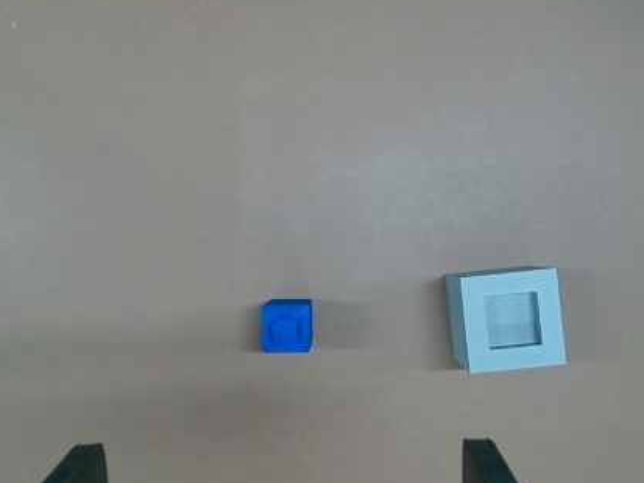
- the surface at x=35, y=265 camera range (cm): 65.5
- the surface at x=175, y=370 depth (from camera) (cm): 64.9
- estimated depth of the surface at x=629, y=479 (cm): 63.3
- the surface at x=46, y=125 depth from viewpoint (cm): 65.7
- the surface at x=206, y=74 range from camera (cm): 65.4
